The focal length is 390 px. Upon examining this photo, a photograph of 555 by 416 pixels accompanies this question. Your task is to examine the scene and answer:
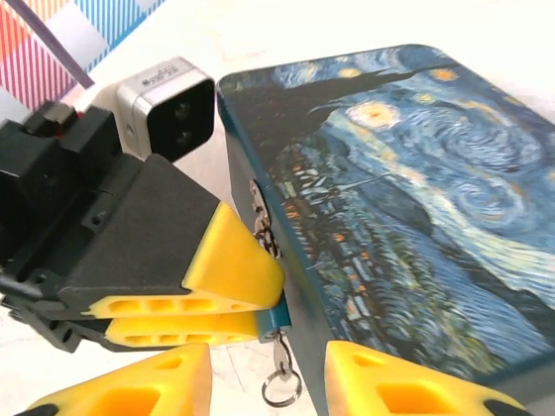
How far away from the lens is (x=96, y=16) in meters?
0.644

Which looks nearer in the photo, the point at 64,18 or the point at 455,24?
the point at 455,24

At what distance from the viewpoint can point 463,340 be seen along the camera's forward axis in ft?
0.374

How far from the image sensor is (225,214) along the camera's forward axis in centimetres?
14.1

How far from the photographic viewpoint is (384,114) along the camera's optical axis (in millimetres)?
187

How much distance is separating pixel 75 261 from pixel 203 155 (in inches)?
10.04

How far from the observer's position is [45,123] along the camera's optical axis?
13.0 centimetres

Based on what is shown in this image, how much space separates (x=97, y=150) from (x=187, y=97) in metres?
0.062

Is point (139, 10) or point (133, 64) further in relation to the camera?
point (139, 10)

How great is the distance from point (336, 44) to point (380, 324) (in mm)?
332

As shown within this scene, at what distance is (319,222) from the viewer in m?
0.143

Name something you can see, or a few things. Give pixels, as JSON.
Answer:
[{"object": "key", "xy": [281, 364]}]

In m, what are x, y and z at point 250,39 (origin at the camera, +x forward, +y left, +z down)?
(0.458, 0.032, -0.198)

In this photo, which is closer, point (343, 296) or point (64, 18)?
point (343, 296)

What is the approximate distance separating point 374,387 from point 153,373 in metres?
0.041

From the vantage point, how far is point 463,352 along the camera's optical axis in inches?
4.39

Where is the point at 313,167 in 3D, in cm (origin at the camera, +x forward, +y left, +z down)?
(16.3, -1.5, -1.7)

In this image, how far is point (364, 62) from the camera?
22.1 cm
